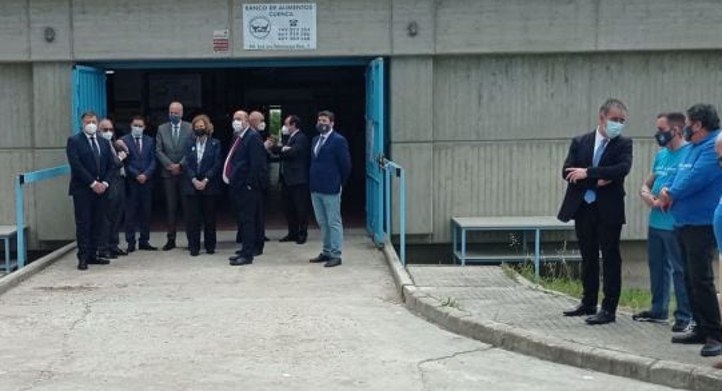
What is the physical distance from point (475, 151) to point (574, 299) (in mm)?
4975

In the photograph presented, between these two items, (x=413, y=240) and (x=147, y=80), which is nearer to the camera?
(x=413, y=240)

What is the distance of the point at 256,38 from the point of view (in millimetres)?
13887

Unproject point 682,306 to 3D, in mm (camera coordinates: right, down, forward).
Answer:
(2589, 895, 8262)

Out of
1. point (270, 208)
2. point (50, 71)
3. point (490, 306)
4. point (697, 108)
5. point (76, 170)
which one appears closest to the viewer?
point (697, 108)

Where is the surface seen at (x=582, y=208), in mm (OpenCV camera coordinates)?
(1856, 112, 8557)

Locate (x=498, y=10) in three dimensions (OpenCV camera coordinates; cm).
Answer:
(189, -257, 1402)

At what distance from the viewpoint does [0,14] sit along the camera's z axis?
1371 cm

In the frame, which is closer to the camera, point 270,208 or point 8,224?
point 8,224

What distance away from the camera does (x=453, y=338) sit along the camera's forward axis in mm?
8526

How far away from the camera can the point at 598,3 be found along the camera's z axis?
1403 centimetres

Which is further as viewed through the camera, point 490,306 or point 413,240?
point 413,240

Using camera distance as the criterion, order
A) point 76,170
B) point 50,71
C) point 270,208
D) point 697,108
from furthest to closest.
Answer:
point 270,208 > point 50,71 > point 76,170 > point 697,108

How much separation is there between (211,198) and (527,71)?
15.9ft

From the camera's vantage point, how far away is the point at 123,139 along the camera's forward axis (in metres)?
13.1

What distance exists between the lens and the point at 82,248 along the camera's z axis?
11975mm

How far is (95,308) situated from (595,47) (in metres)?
7.98

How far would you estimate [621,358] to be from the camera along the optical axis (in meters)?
7.30

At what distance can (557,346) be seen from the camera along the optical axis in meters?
7.69

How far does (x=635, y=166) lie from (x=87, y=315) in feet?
27.7

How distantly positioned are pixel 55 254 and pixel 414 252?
199 inches

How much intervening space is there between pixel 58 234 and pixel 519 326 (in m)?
8.21

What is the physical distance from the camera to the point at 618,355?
290 inches
